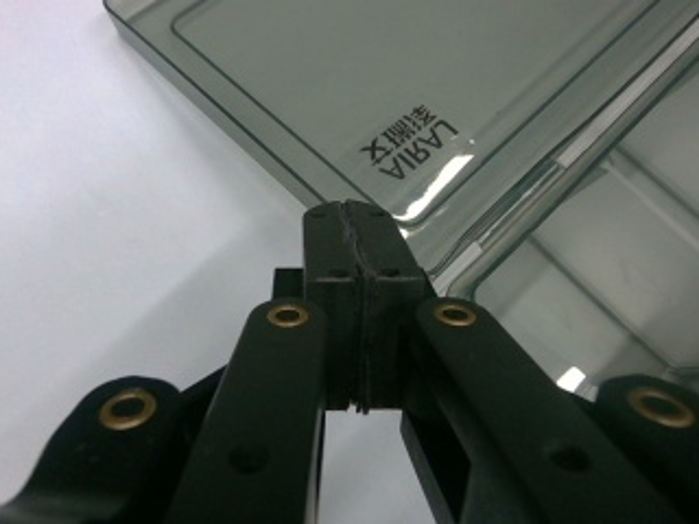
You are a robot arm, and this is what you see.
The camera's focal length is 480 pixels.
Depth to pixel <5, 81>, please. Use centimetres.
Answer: roughly 14.4 cm
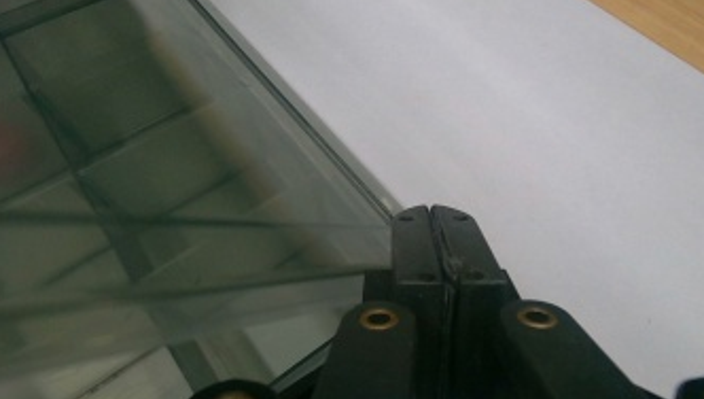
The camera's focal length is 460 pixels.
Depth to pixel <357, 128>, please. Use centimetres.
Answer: roughly 22.0 cm
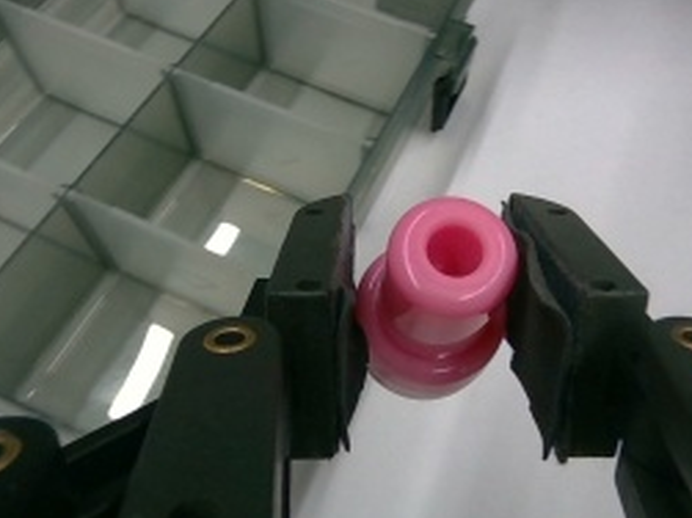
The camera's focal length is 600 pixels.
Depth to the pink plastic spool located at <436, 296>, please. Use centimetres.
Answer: roughly 8.5 cm
